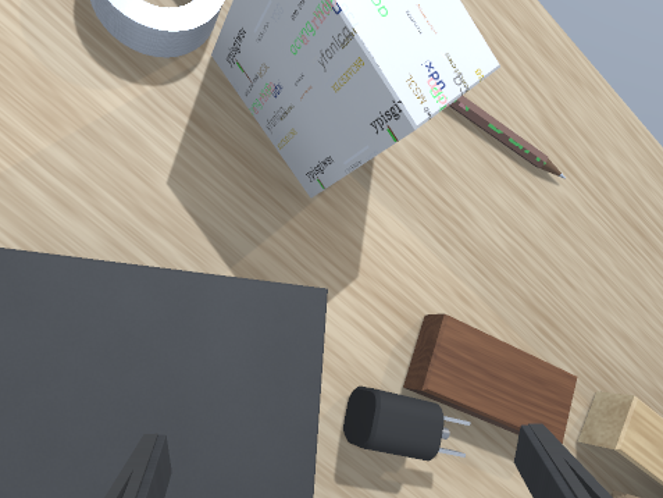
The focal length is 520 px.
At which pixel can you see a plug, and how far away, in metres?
(396, 424), 0.195 metres

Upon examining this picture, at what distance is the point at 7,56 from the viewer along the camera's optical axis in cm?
18.3

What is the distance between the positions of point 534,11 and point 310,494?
10.65 inches

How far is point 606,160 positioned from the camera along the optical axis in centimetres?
30.3

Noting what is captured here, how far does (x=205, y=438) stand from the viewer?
0.494 feet

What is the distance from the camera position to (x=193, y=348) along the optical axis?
15.3 cm

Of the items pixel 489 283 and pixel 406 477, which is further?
pixel 489 283

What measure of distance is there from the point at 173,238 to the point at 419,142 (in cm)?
12.4

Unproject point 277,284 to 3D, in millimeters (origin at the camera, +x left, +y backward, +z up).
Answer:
(18, -168, -11)

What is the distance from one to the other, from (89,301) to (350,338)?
112mm

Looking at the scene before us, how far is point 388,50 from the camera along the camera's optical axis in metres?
0.152

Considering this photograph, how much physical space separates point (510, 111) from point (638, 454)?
0.176 m

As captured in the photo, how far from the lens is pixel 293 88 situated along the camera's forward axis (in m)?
0.185

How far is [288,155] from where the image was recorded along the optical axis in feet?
0.707

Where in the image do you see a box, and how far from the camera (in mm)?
(86, 409), 139 mm

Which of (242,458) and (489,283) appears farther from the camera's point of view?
(489,283)

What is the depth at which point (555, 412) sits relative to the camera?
0.239 meters

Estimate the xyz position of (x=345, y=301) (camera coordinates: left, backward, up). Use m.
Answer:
(-0.006, -0.223, -0.022)
